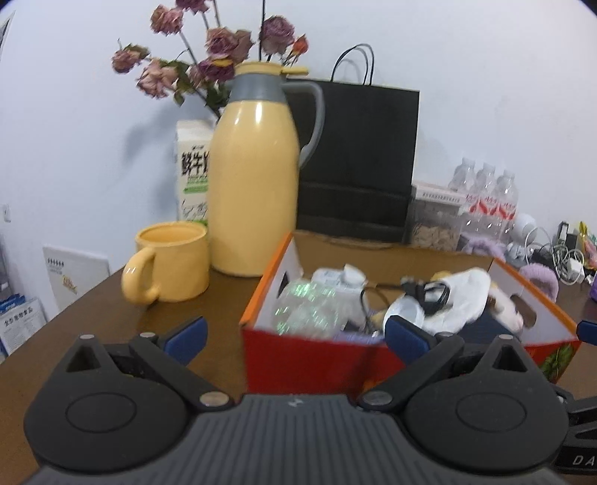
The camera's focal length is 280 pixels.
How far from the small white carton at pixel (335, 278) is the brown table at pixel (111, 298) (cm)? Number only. 28.6
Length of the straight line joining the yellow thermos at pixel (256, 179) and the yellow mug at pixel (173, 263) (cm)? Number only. 15.1
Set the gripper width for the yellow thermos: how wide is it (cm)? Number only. 13.2
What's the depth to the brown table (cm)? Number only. 29.9
